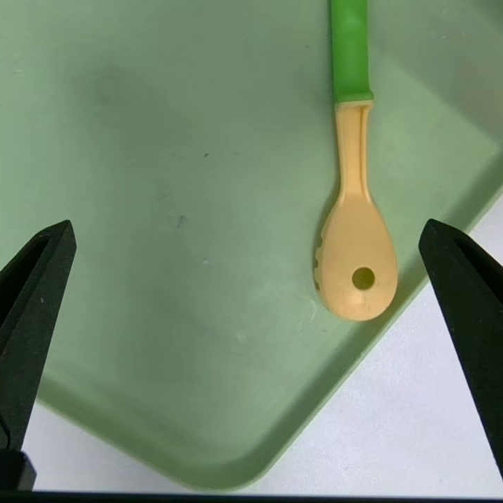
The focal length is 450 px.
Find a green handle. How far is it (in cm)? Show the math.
Location: (347, 72)
Edge pixels: (332, 51), (367, 49)
Size in pixels = √((367 - 332)² + (51 - 49)²) = 35 px
True size ≈ 1.4 cm
Distance = focal length × true size / size in pixels = 450 × 1.4 / 35 = 18.0 cm
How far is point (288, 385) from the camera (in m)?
0.23
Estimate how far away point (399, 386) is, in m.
0.24
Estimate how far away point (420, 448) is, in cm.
24.4
